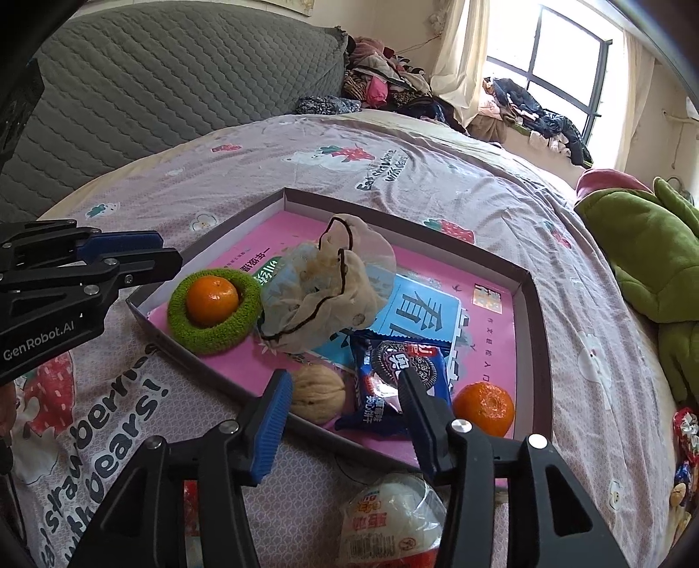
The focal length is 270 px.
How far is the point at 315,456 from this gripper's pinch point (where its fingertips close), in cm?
5.0

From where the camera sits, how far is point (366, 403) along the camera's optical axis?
0.128m

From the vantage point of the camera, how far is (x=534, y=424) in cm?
13.6

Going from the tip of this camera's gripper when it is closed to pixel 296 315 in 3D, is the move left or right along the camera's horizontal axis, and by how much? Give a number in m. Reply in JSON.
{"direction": "left", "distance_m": 0.031}

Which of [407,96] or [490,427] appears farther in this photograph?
[407,96]

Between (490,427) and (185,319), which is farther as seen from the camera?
(185,319)

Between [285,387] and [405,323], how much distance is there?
125mm

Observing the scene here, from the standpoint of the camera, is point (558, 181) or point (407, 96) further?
point (407, 96)

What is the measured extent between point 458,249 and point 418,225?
4.9 cm

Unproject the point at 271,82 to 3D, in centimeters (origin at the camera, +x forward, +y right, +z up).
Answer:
(78.8, -31.3, 92.1)

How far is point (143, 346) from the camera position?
16.0 centimetres

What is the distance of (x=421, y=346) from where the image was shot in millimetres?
160

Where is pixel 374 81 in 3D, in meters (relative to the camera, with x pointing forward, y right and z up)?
(1.260, 0.176, 1.436)

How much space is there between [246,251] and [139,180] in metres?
0.359

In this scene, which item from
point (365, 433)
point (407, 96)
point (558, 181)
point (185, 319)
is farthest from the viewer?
point (407, 96)

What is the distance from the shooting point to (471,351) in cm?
19.3

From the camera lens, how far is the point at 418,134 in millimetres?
705

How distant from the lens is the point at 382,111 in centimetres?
127.9

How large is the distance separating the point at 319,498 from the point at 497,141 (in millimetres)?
2777

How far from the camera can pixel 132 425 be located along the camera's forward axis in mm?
117

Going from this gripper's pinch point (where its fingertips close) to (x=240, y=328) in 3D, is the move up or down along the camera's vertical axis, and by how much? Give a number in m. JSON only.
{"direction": "up", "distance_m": 0.022}

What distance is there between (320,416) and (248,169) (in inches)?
16.48

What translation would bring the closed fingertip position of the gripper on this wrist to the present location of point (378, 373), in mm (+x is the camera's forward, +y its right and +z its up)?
(16, 16, -1)

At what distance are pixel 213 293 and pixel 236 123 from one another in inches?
36.46

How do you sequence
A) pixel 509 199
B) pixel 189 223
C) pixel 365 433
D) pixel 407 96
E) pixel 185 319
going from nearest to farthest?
pixel 365 433, pixel 185 319, pixel 189 223, pixel 509 199, pixel 407 96

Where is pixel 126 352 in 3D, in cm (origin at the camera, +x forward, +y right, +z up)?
(15.3, -17.1, -3.6)

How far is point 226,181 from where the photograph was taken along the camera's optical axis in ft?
1.165
